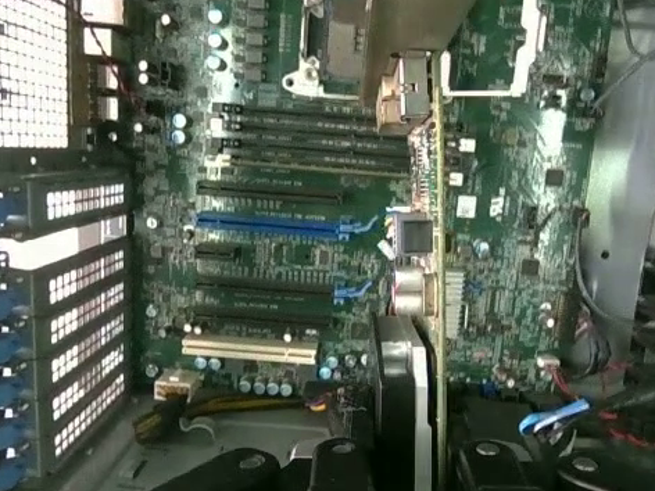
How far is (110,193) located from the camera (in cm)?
32.3

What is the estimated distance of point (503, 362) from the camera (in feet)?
1.170

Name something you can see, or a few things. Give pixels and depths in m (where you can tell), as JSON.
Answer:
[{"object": "green motherboard", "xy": [269, 142], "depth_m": 0.339}, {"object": "gpu", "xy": [421, 323]}]

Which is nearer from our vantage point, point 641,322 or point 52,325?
point 52,325

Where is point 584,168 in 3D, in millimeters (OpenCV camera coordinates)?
(161, -48, 331)

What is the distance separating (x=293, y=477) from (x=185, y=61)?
29.1 cm

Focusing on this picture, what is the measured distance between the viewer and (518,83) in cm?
28.0

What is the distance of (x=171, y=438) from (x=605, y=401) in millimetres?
249

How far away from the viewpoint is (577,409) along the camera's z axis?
265 millimetres

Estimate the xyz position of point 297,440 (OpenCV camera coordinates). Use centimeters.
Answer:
(-1.8, 11.8, 33.1)

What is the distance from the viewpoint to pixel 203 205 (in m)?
0.352

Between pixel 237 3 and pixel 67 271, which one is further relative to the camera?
pixel 237 3

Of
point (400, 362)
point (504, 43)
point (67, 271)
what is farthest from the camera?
point (504, 43)

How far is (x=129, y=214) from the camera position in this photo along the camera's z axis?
13.87 inches

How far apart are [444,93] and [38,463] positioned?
285mm

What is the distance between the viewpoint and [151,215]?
0.356m

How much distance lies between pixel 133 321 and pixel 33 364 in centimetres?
11.0

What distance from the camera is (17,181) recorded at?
245 millimetres
